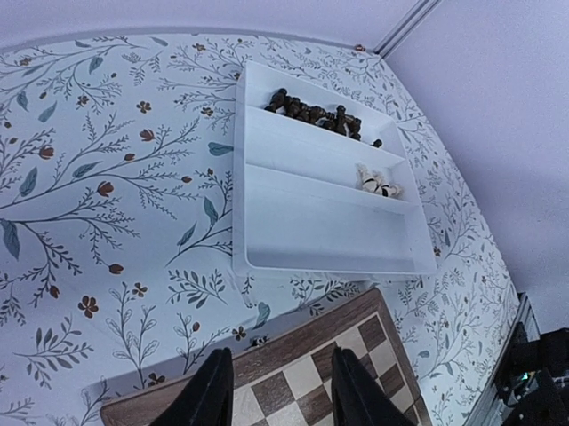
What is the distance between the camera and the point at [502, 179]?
568 mm or so.
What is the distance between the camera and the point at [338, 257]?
332 mm or so.
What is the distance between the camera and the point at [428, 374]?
325 mm or so.
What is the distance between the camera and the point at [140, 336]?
208 mm or so.
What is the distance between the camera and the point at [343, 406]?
77 mm or so.
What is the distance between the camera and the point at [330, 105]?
427 mm or so.
